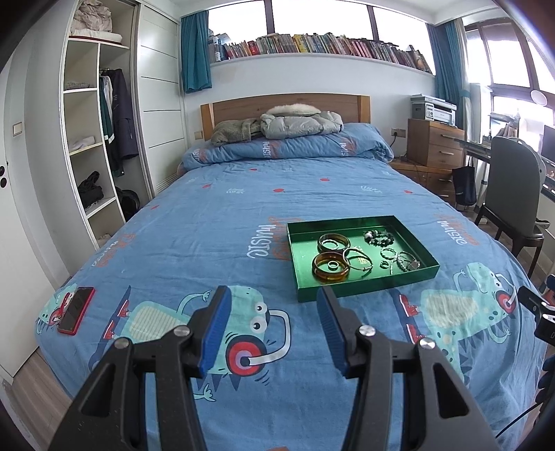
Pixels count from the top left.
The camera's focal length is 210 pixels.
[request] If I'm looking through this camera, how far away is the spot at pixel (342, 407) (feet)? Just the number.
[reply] 0.6
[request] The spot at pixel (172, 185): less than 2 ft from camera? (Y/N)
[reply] N
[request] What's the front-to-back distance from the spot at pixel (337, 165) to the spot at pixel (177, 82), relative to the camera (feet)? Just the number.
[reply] 1.1
